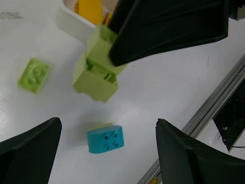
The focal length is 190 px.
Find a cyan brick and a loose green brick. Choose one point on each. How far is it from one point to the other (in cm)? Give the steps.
Cyan brick: at (105, 139), depth ≈ 29.6 cm
Loose green brick: at (33, 76), depth ≈ 28.7 cm
Offset in the image plane ≈ 14.6 cm
Depth offset = 29.6 - 28.7 = 0.9 cm
Straight-line distance = √(offset in the image plane² + depth offset²) = √(14.6² + 0.9²) = 14.6 cm
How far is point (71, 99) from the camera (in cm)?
33.0
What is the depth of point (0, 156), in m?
0.073
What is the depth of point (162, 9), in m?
0.123
